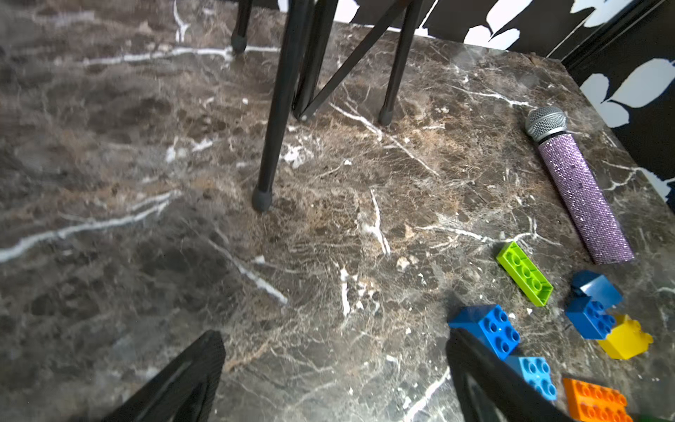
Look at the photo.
### If you set aside whichever of the microphone @ (580, 193) and the blue brick @ (489, 324) is farther from the camera, is the microphone @ (580, 193) what remains?
Options: no | yes
no

### Suppose a sound pulse were emitted from the camera. Which would it hit later, the blue brick @ (489, 324) or the microphone @ (580, 193)?
Options: the blue brick | the microphone
the microphone

### Sweeping your eyes across from the left edge, would the blue brick @ (489, 324) be seen after or before the midpoint?
Options: after | before
after

### Because of the blue brick @ (489, 324), which side of the frame is the safe lane, left or right?
Options: right | left
left

